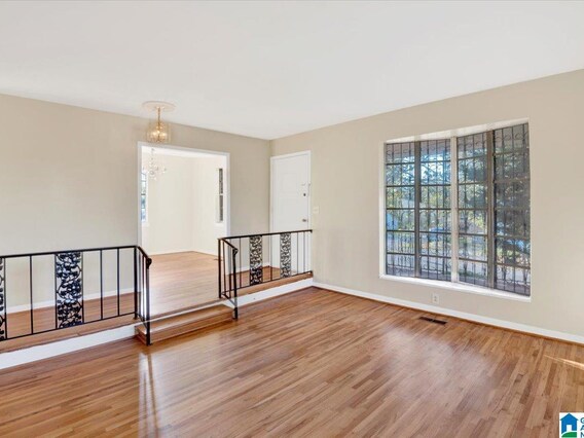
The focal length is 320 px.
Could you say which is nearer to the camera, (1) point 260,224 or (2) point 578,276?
(2) point 578,276

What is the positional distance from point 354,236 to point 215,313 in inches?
93.1

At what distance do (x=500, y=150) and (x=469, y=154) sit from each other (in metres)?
0.35

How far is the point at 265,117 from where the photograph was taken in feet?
15.8

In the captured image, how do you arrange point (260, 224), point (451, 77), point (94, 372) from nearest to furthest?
1. point (94, 372)
2. point (451, 77)
3. point (260, 224)

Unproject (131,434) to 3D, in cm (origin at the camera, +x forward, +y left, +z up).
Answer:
(200, 101, -135)

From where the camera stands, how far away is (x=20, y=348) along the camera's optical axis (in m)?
2.90

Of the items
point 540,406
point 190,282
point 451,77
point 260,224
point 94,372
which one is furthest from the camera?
point 260,224

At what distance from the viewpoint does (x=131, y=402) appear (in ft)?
7.66

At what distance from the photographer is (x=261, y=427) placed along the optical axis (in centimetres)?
206

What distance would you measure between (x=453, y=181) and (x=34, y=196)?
5332mm

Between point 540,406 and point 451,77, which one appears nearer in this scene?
point 540,406

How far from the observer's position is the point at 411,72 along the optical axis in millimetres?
3201

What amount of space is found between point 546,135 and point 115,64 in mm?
4375

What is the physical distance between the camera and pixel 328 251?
17.6 ft

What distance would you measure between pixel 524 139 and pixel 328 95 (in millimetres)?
2345

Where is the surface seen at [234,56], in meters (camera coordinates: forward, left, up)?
(2.85, 0.51, 1.46)

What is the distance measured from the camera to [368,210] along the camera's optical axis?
4805 mm

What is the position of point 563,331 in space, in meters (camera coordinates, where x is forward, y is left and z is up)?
(3.22, -2.80, -1.16)

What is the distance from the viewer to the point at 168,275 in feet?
18.8

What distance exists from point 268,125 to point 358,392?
13.7 feet

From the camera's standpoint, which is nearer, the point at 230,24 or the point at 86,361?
the point at 230,24

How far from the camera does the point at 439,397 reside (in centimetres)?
234
